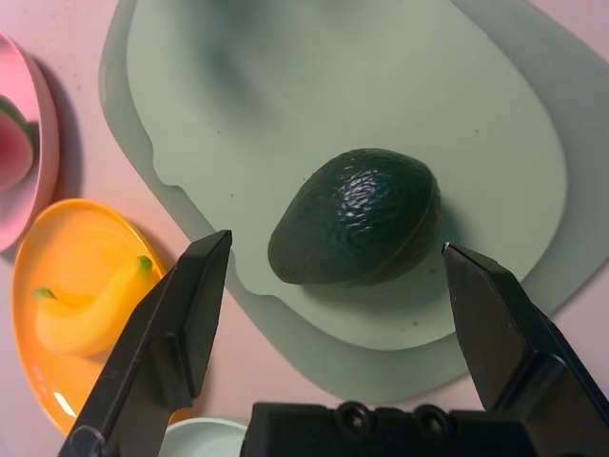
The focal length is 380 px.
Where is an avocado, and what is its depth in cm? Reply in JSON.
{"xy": [357, 216], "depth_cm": 13.6}
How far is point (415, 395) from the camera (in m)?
0.191
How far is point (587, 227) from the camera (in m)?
0.154
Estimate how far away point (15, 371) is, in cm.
37.0
